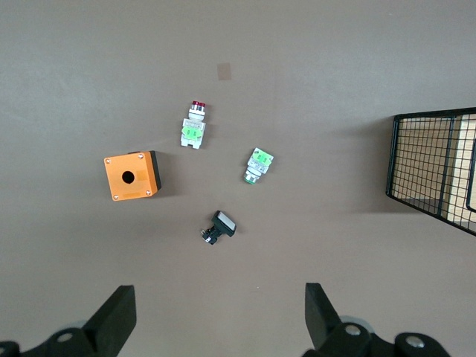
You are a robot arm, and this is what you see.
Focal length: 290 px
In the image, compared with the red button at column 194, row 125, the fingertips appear lower.
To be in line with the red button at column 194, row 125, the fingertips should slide 3 inches to the left.
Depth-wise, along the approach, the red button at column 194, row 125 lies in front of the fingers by 14 inches.
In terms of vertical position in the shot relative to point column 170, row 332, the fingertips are further up.
